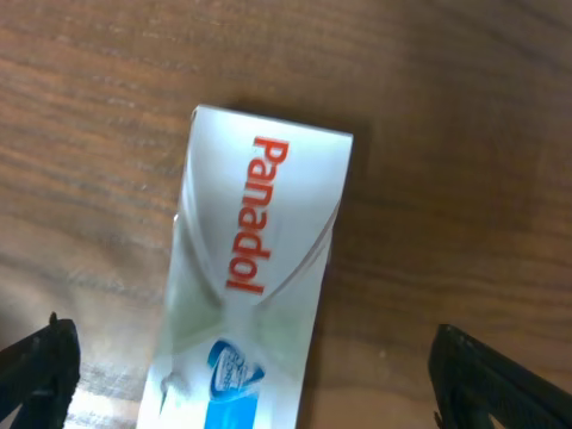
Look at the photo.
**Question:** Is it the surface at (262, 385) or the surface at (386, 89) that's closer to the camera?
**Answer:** the surface at (262, 385)

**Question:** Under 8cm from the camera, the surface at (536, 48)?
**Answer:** no

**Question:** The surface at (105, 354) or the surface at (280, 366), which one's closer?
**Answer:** the surface at (280, 366)

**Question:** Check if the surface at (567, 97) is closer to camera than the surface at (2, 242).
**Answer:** no

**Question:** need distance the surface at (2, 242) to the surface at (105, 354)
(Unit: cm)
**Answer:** around 5.6cm

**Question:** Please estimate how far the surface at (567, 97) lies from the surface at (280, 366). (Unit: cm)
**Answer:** around 15.4cm

